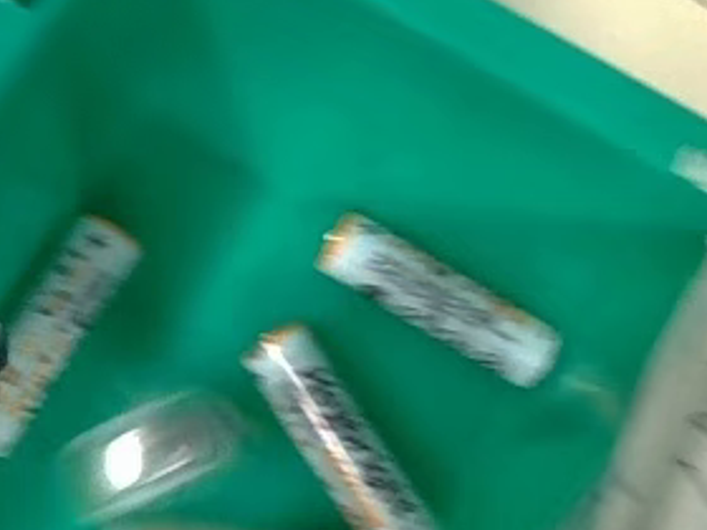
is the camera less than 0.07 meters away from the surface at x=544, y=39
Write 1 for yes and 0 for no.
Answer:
0
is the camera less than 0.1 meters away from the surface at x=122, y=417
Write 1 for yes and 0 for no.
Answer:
0
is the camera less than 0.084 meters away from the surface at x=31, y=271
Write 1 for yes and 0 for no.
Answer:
0
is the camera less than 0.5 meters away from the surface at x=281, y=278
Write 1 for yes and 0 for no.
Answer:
1
